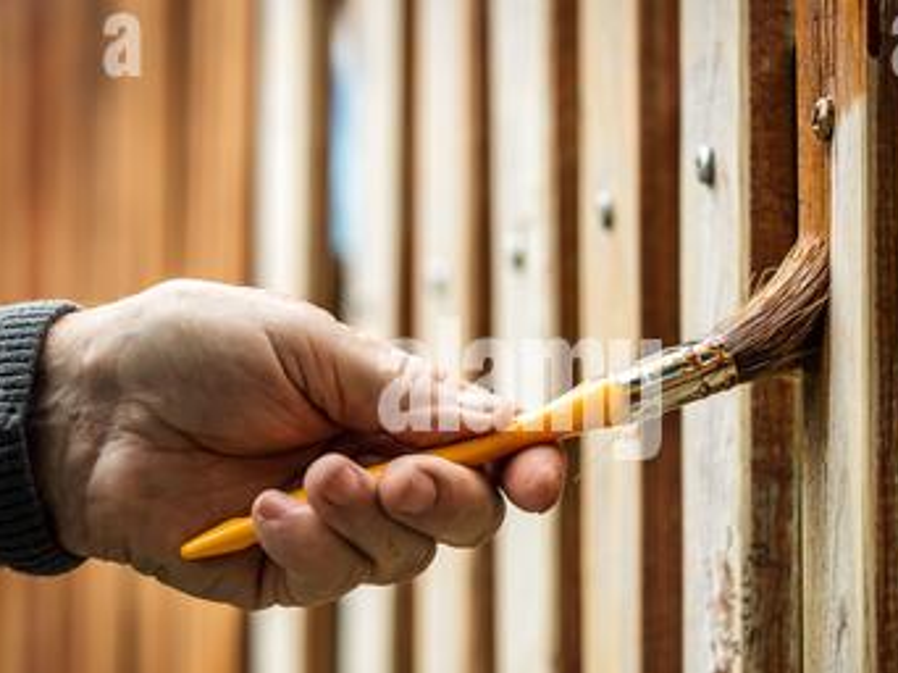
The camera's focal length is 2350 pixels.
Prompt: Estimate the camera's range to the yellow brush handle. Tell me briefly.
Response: From where the picture was taken, the yellow brush handle is about 62.3 centimetres away.

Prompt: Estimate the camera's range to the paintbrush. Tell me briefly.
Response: From where the picture was taken, the paintbrush is about 60.9 centimetres away.

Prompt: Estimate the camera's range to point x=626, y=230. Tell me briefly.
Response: From where the picture was taken, point x=626, y=230 is about 77.8 centimetres away.

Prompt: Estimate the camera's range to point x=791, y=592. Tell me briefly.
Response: From where the picture was taken, point x=791, y=592 is about 68.0 centimetres away.

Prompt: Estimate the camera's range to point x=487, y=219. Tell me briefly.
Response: From where the picture was taken, point x=487, y=219 is about 91.5 centimetres away.

